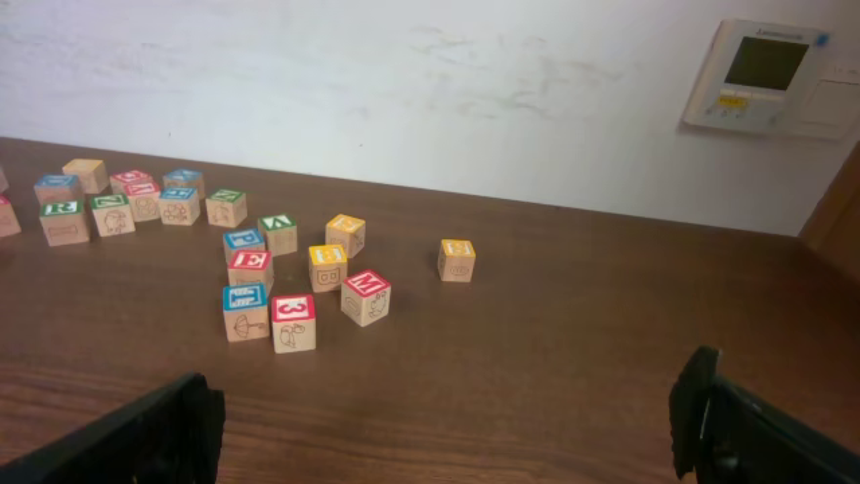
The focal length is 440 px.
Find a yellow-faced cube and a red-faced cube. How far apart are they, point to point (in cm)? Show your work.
Yellow-faced cube: pixel (344, 229), depth ≈ 43.6 cm
Red-faced cube: pixel (249, 269), depth ≈ 36.2 cm
Offset in the image plane ≈ 7.5 cm
Depth offset = 43.6 − 36.2 = 7.4 cm
Distance = √(offset in the image plane² + depth offset²) = √(7.5² + 7.4²) = 10.5 cm
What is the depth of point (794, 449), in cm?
6.3
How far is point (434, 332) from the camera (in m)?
0.368
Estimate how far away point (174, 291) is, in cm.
37.1
